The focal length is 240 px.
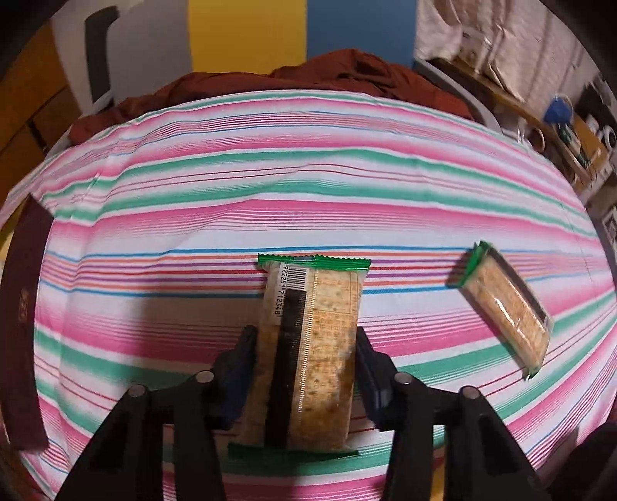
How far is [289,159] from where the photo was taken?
19.0cm

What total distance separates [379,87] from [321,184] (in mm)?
400

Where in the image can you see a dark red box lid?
(22, 327)

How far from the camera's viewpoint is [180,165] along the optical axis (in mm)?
187

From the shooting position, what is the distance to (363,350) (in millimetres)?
97

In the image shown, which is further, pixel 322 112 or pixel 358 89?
pixel 358 89

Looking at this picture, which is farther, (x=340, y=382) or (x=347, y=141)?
(x=347, y=141)

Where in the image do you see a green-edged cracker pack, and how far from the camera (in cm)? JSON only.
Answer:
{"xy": [308, 355], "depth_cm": 10.3}

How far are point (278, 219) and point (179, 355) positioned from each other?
0.109 m

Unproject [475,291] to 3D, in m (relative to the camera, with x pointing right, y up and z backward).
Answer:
(0.115, -0.015, -0.127)

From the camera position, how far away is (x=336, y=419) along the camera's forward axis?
91 mm

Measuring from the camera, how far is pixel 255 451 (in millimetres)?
81

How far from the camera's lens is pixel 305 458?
8.1 cm

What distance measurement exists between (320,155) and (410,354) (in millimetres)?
174

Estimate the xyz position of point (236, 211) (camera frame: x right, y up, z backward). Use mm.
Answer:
(-48, 41, -163)

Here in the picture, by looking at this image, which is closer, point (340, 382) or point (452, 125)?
point (340, 382)

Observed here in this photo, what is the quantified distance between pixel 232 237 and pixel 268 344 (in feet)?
0.264

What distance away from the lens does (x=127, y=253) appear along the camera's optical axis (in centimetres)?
14.5

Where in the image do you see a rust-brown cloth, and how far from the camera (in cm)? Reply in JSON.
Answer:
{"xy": [346, 73], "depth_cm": 33.3}

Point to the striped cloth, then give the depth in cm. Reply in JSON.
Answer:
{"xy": [270, 184], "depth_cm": 17.5}

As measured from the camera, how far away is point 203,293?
0.443 feet
